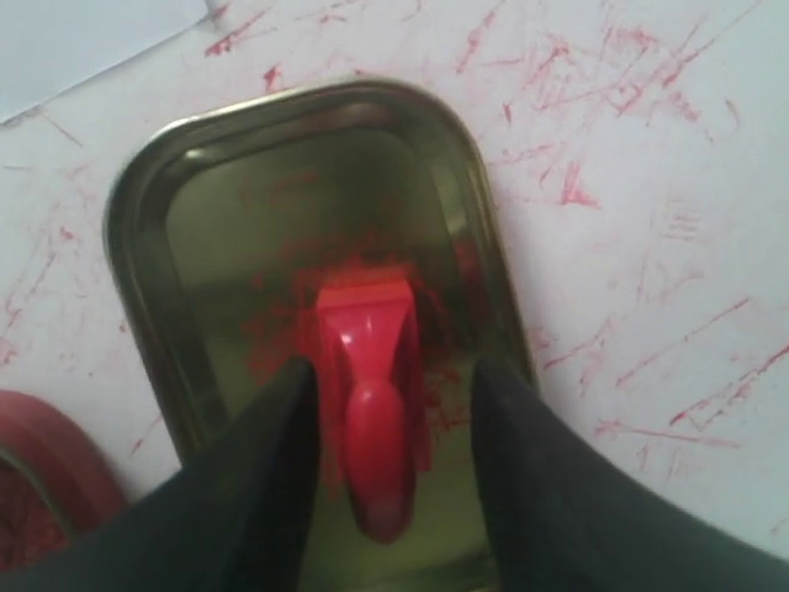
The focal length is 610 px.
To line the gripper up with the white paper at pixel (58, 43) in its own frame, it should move 7.2 cm left and 7.2 cm up.
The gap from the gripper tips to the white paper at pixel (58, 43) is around 11.0 cm.
